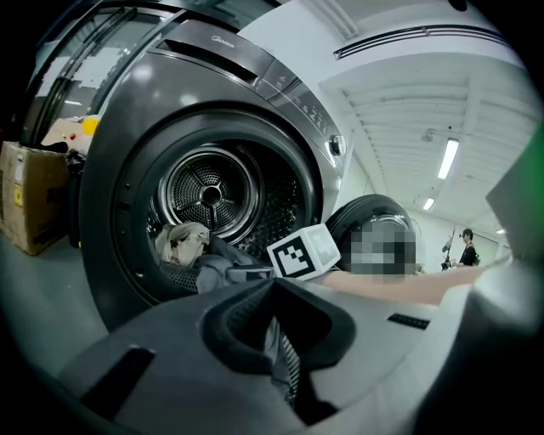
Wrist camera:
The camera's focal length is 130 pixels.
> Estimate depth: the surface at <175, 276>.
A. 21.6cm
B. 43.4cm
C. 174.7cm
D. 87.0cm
A.
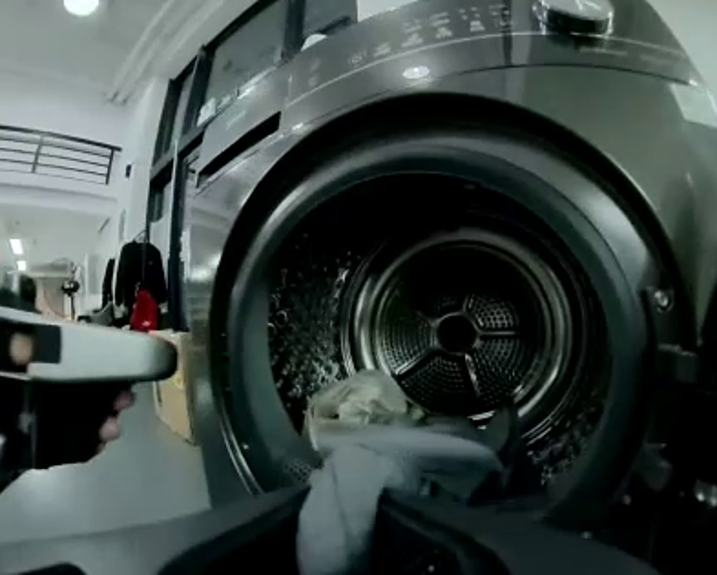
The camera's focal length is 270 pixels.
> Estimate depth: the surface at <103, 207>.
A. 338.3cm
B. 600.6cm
A.
